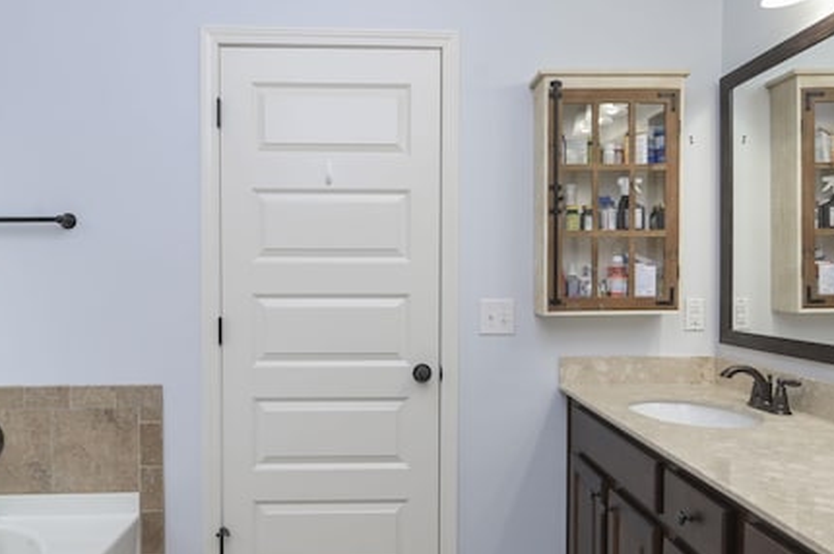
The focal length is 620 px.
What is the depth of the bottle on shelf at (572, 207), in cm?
216.2
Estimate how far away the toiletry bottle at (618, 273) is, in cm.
217.2
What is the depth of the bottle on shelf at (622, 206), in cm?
215.6
